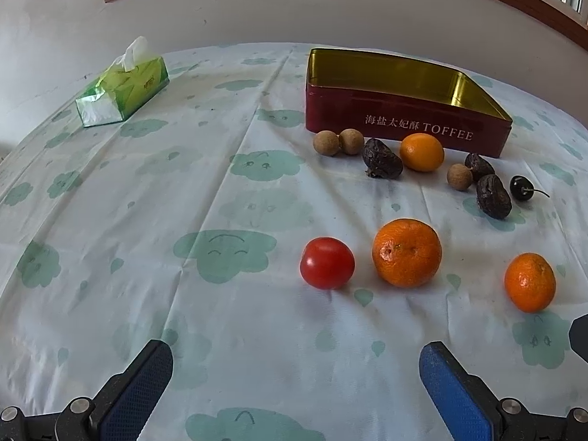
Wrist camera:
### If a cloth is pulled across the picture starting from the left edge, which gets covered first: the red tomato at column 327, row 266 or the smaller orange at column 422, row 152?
the red tomato

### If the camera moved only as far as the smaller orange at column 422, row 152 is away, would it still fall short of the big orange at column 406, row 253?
no

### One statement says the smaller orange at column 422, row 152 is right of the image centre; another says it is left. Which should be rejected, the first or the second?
the second

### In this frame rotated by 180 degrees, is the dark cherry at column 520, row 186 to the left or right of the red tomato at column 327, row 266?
left

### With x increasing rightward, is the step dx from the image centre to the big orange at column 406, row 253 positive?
yes

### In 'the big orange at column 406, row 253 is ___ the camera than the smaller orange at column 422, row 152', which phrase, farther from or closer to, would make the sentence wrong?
farther from

